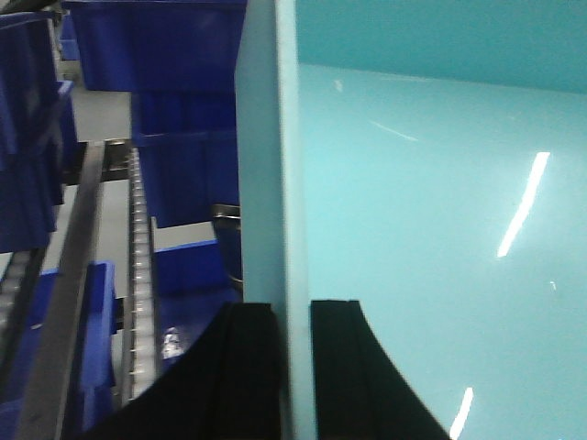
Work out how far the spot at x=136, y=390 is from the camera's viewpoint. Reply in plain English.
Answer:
The depth of the spot at x=136, y=390 is 0.466 m.
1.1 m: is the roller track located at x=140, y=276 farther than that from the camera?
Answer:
no
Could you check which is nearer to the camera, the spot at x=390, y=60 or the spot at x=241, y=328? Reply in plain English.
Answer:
Comparing the spot at x=390, y=60 with the spot at x=241, y=328, the nearer to the camera is the spot at x=241, y=328.
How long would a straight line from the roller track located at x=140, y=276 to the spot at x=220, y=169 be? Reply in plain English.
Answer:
A string stretched from the roller track located at x=140, y=276 to the spot at x=220, y=169 would measure 0.238 m.
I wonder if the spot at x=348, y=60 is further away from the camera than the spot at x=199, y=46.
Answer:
no
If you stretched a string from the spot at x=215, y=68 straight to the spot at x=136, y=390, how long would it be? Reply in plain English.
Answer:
The real-world distance between the spot at x=215, y=68 and the spot at x=136, y=390 is approximately 0.544 m.
